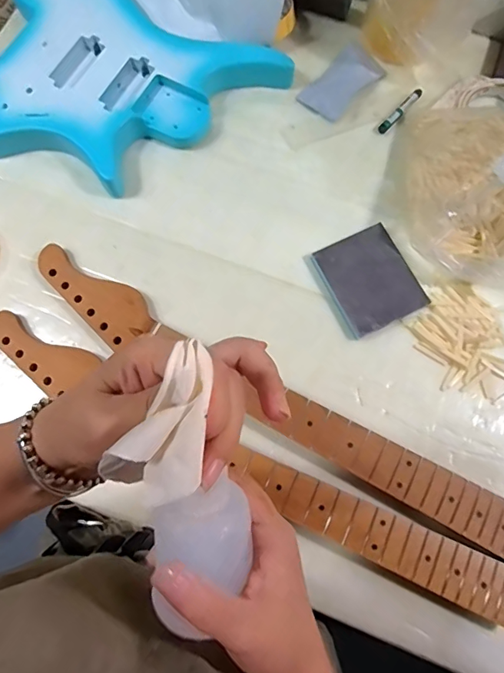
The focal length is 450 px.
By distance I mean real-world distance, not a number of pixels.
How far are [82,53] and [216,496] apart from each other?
2.115 ft

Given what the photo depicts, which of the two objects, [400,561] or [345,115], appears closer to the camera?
[400,561]

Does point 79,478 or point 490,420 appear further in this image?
point 490,420

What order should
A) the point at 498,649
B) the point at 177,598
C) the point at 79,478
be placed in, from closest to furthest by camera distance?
the point at 177,598 → the point at 79,478 → the point at 498,649

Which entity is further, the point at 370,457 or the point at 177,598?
the point at 370,457

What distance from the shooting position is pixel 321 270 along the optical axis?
55.1 centimetres

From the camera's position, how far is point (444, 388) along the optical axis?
526mm

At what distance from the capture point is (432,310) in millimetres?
545

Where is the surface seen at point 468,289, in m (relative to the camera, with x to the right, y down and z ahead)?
(0.262, -0.057, 0.551)

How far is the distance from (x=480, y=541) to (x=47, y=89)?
74.1 cm

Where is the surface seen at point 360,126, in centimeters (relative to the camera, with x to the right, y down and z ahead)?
(14.8, -28.5, 61.9)

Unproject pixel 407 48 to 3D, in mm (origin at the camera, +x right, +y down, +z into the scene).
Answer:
(199, -368, 582)

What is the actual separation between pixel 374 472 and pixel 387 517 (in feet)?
0.147

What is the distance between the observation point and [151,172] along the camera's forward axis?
0.603m

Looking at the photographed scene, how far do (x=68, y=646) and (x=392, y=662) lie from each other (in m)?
1.680

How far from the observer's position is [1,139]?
58.2 cm

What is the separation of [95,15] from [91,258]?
1.110 feet

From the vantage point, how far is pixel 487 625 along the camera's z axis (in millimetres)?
462

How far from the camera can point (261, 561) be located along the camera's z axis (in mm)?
238

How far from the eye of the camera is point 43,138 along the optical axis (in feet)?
1.905

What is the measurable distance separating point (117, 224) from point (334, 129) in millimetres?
316

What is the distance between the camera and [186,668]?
0.765ft

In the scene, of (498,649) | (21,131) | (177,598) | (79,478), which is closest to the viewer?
(177,598)
